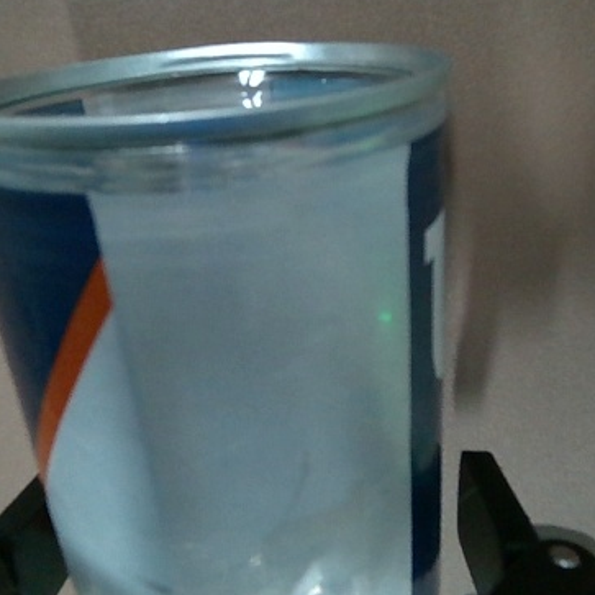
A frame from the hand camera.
* **end effector tip to the can near (266,338) distance:** 0.092 metres
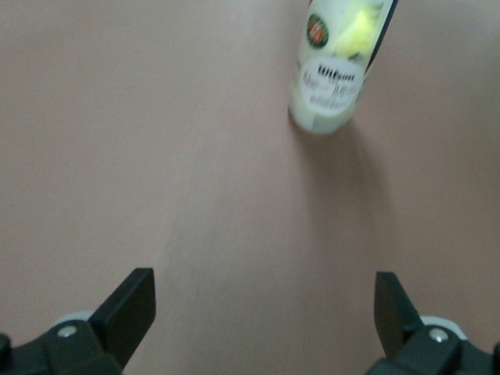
* **end effector tip to the ball near (360,26) distance:** 0.224 metres
